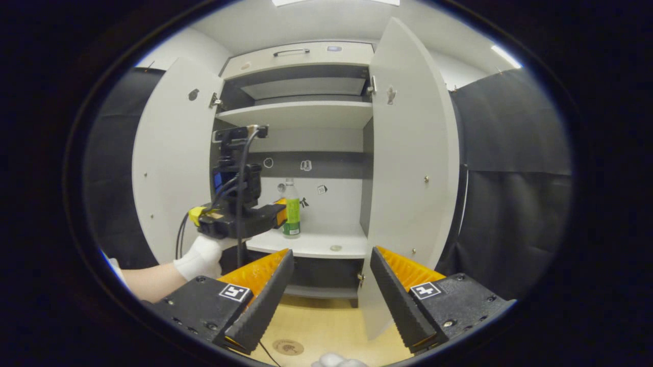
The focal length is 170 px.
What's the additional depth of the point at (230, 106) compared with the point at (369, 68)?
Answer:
105 mm
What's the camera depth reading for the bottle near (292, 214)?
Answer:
512 mm
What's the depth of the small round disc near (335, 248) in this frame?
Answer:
463 mm
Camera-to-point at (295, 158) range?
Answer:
686 mm
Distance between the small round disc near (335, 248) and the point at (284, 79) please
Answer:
673 mm
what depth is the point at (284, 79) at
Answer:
448 mm
